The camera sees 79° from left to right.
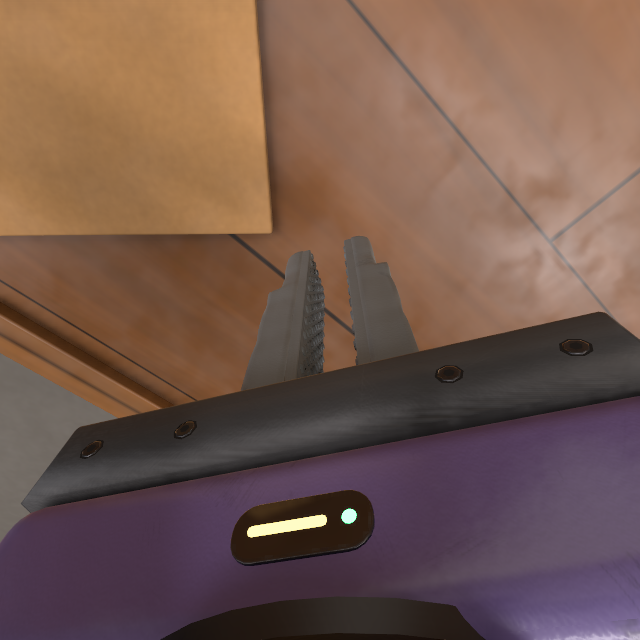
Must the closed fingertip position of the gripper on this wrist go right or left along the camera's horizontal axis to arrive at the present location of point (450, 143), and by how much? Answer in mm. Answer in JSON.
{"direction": "right", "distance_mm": 71}

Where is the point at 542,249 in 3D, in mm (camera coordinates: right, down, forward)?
(150, -47, 262)

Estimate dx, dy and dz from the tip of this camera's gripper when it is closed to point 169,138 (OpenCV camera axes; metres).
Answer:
(-0.093, -0.079, 0.039)

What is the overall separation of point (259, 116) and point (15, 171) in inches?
5.95

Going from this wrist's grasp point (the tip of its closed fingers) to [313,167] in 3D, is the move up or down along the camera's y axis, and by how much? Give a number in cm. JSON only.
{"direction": "up", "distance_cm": 6.8}

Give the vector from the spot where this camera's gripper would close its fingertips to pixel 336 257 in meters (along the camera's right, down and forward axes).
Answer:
(0.005, -0.018, 0.083)

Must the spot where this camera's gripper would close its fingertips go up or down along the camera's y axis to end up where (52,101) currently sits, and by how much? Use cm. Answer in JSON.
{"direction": "up", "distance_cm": 9.5}

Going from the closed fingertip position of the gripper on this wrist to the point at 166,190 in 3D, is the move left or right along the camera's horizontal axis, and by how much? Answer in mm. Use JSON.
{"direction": "left", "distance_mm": 100}

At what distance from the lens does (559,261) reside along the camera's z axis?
0.266 meters

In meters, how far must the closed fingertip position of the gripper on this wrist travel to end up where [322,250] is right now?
0.083

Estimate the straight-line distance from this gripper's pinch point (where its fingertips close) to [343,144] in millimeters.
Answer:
92

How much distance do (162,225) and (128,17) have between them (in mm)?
106

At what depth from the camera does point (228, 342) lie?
30.3 cm

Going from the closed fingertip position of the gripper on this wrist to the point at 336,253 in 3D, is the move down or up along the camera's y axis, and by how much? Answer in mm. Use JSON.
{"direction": "up", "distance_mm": 21}

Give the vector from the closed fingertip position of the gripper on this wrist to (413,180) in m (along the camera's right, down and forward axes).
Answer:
(0.051, -0.062, 0.057)

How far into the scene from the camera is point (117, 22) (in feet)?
0.643

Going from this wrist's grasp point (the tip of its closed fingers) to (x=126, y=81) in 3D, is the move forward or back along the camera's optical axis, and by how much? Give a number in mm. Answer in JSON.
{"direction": "forward", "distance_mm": 25}

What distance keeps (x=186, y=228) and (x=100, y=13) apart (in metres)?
0.112

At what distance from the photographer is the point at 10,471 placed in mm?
1592

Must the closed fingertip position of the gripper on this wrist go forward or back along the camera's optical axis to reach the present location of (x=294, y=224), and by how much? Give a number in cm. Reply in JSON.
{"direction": "forward", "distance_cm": 7.1}
